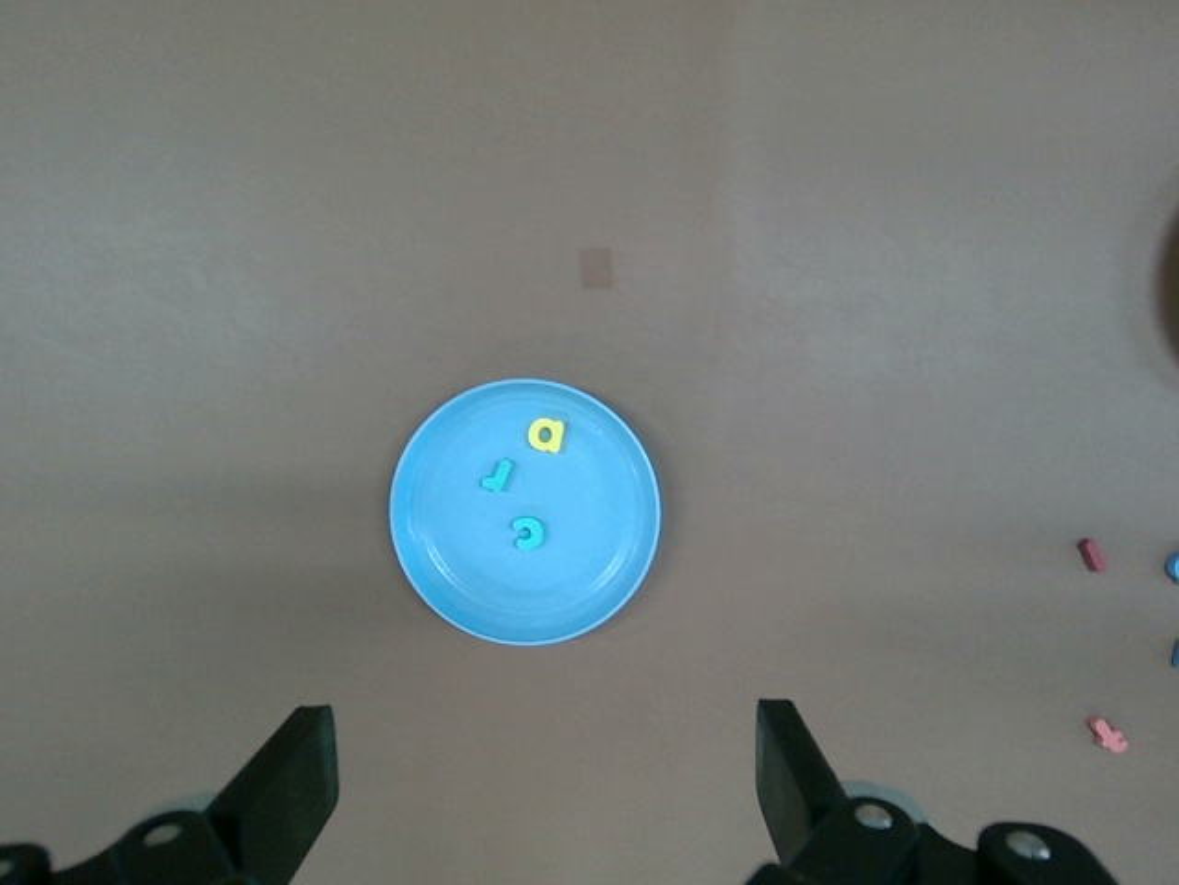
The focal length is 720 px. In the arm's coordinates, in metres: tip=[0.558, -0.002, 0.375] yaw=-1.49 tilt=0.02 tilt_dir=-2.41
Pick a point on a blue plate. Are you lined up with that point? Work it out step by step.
Blue plate: pixel (525, 489)
Going straight down, the gripper lands at: (577, 482)
Gap right in the picture: about -0.039 m
Gap up in the picture: about -0.005 m
Picture right, in the arm's axes = (cos(yaw), sin(yaw)) = (cos(-1.49), sin(-1.49)) = (0.081, -0.997)
Picture up, in the arm's axes = (-sin(yaw), cos(yaw)) = (0.997, 0.081)
Move = gap right * picture right + gap up * picture up = -0.039 * (0.081, -0.997) + (-0.005) * (0.997, 0.081) = (-0.008, 0.038) m
Goal = tip + move = (0.558, -0.002) + (-0.008, 0.038) = (0.550, 0.036) m
Distance to move = sqrt((-0.008)^2 + 0.038^2) = 0.039 m
Lined up (within 0.02 m)? 0.039 >= 0.02, so no
